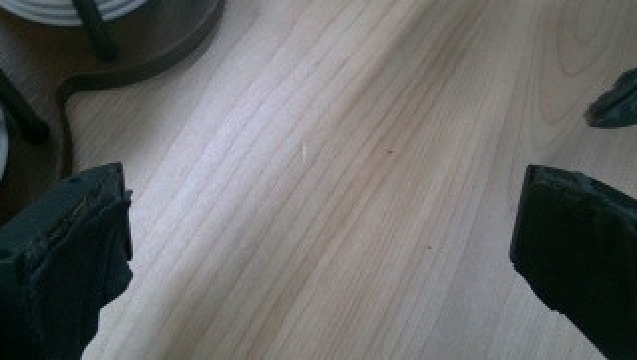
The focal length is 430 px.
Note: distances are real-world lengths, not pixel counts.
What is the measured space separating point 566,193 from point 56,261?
8.7cm

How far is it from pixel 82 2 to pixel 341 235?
4.34 inches

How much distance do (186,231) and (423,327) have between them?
0.281ft

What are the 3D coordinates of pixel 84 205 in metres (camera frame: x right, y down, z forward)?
(-0.042, 0.005, 0.074)

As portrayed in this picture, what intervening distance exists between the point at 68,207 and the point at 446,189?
0.443 ft

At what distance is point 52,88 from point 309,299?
11.1cm

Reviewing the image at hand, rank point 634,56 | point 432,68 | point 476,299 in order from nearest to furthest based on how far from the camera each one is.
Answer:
point 476,299, point 432,68, point 634,56

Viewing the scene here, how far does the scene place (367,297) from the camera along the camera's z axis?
0.485 ft

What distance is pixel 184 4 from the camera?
6.29 inches

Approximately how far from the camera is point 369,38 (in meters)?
0.188

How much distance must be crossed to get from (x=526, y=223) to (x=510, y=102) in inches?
4.60

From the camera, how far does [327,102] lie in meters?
0.172

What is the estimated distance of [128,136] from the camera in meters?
0.148

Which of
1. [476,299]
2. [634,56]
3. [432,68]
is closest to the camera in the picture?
[476,299]

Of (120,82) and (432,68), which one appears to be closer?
(120,82)

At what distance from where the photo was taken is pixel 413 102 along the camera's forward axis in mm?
181

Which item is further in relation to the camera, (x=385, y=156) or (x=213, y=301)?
(x=385, y=156)

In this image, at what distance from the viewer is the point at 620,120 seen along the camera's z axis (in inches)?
4.72

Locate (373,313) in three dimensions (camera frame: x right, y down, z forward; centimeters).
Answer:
(1.8, 4.4, 14.6)

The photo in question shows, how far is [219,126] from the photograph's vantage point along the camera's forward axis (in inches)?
6.21

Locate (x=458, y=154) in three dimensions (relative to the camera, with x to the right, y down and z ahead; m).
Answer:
(0.055, -0.010, 0.177)

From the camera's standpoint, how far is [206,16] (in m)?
0.161

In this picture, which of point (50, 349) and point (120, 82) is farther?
point (120, 82)
